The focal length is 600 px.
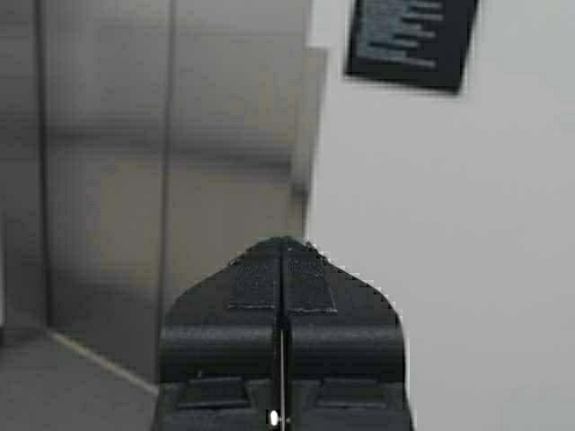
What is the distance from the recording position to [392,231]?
1012mm

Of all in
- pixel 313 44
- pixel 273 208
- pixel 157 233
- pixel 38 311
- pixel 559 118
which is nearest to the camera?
pixel 559 118

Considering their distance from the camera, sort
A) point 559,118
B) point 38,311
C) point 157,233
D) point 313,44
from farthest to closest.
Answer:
point 38,311 > point 157,233 > point 313,44 > point 559,118

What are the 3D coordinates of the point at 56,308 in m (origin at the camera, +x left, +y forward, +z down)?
(0.763, 1.962, 0.253)

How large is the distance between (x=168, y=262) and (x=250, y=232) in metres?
0.370

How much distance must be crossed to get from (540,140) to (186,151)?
86.7 centimetres

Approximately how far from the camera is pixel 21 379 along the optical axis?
177.9 centimetres

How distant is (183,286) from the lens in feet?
5.331

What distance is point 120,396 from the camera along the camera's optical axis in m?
1.763

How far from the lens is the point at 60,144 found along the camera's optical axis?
1739 mm

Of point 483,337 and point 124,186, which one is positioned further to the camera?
point 124,186

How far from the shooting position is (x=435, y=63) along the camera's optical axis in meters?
0.901

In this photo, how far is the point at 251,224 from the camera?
1.356 meters

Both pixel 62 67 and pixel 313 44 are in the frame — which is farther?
pixel 62 67

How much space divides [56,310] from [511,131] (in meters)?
1.592

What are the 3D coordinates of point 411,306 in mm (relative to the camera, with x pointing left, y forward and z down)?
(-208, 1030, 130)

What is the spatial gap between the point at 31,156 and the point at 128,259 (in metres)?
0.425

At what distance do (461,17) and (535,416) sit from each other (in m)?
0.632

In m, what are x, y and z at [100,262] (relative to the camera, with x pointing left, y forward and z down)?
(0.563, 1.785, 0.094)

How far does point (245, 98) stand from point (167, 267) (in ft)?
2.023

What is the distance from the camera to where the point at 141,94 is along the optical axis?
151.7cm

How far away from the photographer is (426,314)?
3.340 feet

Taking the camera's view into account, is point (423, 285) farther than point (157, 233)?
No
